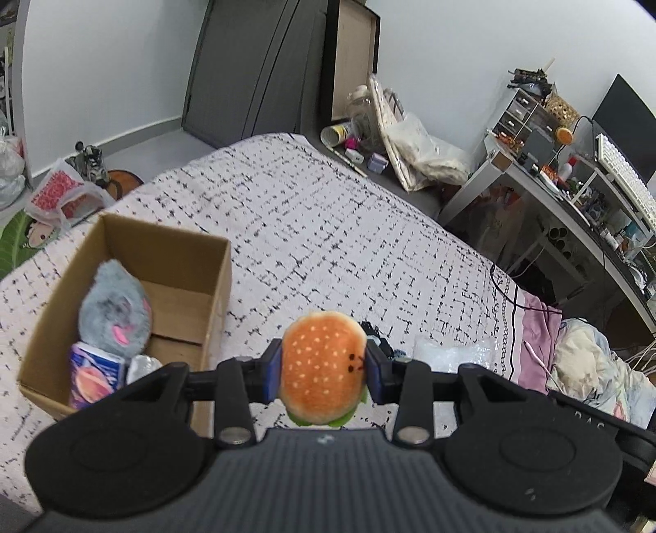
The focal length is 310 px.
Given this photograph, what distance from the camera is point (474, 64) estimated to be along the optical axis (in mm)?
768

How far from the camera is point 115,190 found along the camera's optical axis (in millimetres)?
1005

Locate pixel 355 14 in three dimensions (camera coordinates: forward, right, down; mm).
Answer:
(690, 98, -807)

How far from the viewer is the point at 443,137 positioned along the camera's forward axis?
0.974 meters

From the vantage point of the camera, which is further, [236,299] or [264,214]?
[264,214]

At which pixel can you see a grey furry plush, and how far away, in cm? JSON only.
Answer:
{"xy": [117, 316], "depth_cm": 23.6}

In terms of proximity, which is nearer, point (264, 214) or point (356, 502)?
point (356, 502)

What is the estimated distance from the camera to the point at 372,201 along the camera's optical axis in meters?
0.626

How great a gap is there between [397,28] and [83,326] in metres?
1.208

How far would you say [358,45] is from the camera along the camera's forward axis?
2.580ft

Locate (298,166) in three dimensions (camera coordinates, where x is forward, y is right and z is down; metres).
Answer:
(0.620, -0.055, -0.227)

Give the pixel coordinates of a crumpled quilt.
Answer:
(591, 369)

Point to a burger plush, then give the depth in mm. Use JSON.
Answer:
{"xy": [324, 365], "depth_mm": 126}

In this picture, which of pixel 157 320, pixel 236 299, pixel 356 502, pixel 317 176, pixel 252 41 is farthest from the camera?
pixel 252 41

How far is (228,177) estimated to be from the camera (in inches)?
19.95

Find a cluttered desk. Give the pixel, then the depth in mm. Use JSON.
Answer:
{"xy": [574, 193], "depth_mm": 668}

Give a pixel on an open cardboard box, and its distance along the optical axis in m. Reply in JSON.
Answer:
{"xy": [217, 295], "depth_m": 0.249}

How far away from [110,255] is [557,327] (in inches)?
33.29

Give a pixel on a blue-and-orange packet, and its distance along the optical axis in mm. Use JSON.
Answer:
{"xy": [96, 377], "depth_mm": 198}

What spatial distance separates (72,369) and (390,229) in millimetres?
551

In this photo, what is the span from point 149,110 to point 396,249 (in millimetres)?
1439

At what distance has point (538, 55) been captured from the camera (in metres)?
0.621

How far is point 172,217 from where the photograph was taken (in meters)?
0.414
